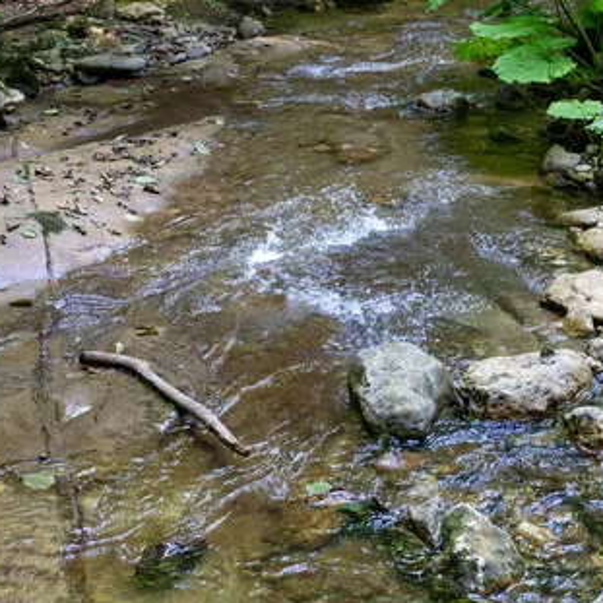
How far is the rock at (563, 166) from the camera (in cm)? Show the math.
Edges: (540, 167), (590, 167)
True span ≈ 33.0 cm
Apparent span = 590 − 540 = 50 px
Focal length ≈ 840 px
Depth = focal length × true span ÷ apparent span = 840 × 33.0 ÷ 50 = 554.4 cm
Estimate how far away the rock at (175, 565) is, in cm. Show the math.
Edges: (135, 563), (200, 561)
True span ≈ 20.1 cm
Apparent span = √((200 − 135)² + (563 − 561)²) = 65 px
Depth = focal length × true span ÷ apparent span = 840 × 20.1 ÷ 65 = 259.8 cm
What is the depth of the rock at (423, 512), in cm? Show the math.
Edges: (434, 477), (418, 537)
True span ≈ 20.3 cm
Apparent span = √((434 − 418)² + (537 − 477)²) = 62 px
Depth = focal length × true span ÷ apparent span = 840 × 20.3 ÷ 62 = 275.0 cm
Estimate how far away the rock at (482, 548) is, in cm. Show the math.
Edges: (452, 506), (502, 589)
True span ≈ 29.6 cm
Apparent span = √((502 − 452)² + (589 − 506)²) = 97 px
Depth = focal length × true span ÷ apparent span = 840 × 29.6 ÷ 97 = 256.3 cm
